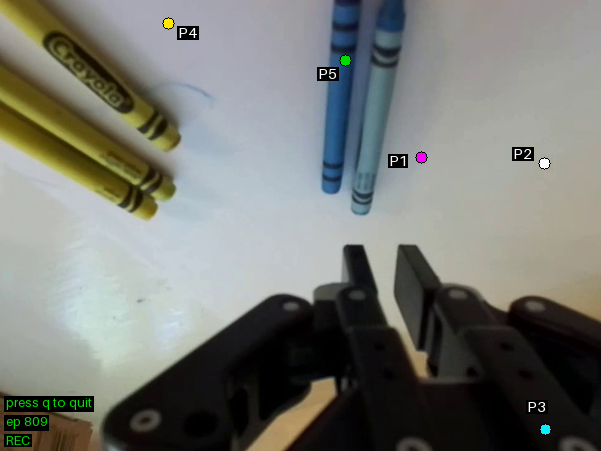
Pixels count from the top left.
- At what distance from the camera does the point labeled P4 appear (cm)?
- about 13.0 centimetres
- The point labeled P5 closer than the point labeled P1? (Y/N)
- Y
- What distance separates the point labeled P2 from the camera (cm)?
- about 18.7 centimetres
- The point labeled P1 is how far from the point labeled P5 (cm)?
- about 5.8 centimetres
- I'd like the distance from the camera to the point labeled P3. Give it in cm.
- about 7.3 centimetres
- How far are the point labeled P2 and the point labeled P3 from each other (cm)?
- about 14.1 centimetres
